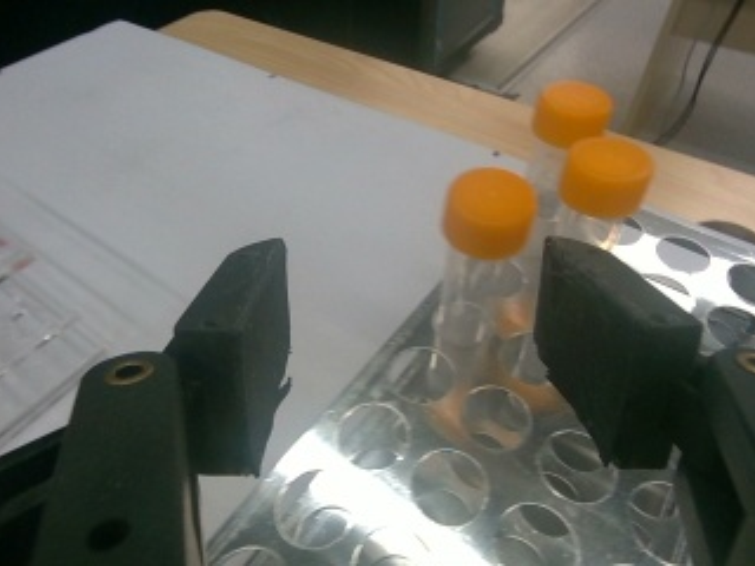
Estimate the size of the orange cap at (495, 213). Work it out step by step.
Physical size ~ 2.0 cm
Opposite edges: (444, 213), (534, 213)
Apparent size = 534 - 444 = 90 px
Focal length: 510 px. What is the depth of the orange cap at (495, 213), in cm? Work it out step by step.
Depth = focal length * physical size / apparent size = 510 * 2.0 / 90 = 11.3 cm
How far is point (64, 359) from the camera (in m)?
0.240
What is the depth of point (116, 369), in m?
0.070
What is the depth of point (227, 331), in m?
0.073
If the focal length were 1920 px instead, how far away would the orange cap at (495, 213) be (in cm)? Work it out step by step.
Depth = focal length * physical size / apparent size = 1920 * 2.0 / 90 = 42.7 cm
